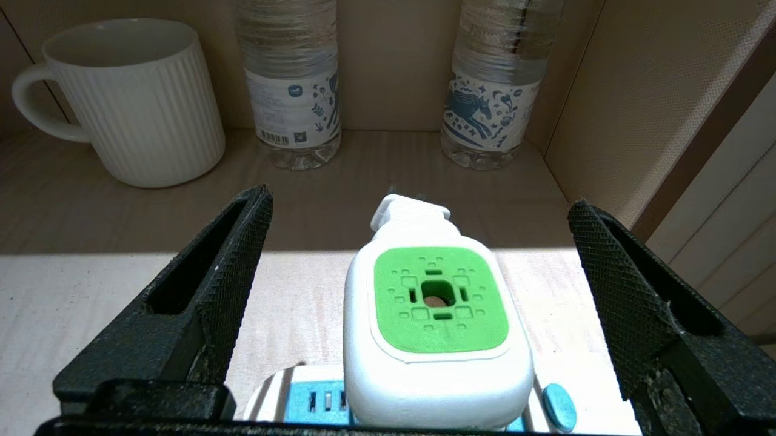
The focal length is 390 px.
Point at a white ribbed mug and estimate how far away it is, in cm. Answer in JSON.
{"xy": [136, 100], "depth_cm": 26.2}
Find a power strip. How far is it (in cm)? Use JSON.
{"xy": [316, 402], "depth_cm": 15.5}
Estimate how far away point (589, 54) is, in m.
0.301
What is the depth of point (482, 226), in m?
0.288
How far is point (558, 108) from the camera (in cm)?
34.6
